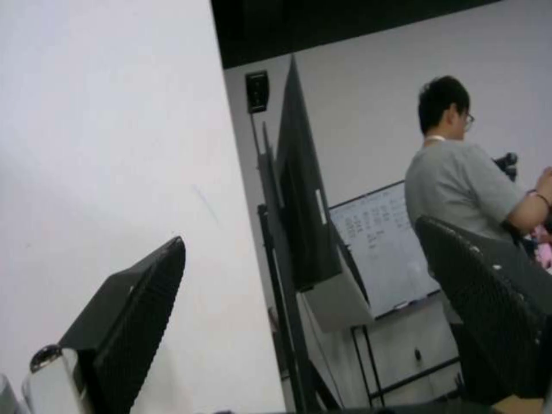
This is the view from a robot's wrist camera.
If I'm looking through this camera, how far away is pixel column 273, row 63? In meters, please. about 3.49 m
What's the distance from my viewpoint to pixel column 210, row 142? In meters, please. about 0.91 m
Taking 2 m as the threshold, is the wall at column 355, row 138 beyond it from the camera? Answer yes or no. yes
How far does pixel column 332, row 114 lie from the point of view of this shot? In meters, please. about 3.44 m
Is it pixel column 447, row 179 or pixel column 333, row 86 that's farther from the camera? pixel column 333, row 86
